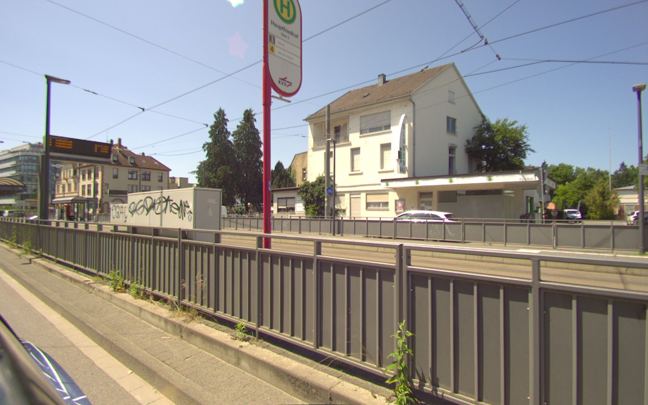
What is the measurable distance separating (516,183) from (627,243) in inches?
507

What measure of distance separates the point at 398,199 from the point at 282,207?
527 inches

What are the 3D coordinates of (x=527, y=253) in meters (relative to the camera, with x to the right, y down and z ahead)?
(5.65, 1.37, 9.15)

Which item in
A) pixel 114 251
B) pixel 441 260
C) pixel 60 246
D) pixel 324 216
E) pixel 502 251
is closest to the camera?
pixel 114 251

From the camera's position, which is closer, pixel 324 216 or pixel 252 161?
pixel 324 216

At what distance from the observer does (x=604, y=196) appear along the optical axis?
56955 millimetres

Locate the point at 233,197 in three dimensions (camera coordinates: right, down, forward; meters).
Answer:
(-13.03, -0.63, 51.17)

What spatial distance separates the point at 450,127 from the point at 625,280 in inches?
1095

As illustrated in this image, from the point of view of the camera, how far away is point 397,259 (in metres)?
10.5

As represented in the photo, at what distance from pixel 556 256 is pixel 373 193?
1958cm

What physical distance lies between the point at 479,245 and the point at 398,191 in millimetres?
14437

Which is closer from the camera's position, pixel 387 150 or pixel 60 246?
pixel 60 246

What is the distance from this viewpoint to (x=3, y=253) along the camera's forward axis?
10.3 meters

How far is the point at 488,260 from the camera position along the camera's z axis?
955 cm

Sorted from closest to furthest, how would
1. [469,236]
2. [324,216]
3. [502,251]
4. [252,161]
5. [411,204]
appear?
[502,251], [469,236], [411,204], [324,216], [252,161]

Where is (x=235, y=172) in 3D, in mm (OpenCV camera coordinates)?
(-12236, -4138, 49263)

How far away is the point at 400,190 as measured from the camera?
26.3m

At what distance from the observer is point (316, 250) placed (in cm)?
1299

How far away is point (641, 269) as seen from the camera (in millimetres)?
7545

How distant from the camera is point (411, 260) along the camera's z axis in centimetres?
1016

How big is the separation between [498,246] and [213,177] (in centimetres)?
4084

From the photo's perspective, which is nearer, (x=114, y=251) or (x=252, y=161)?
(x=114, y=251)

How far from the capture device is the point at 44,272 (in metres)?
7.09
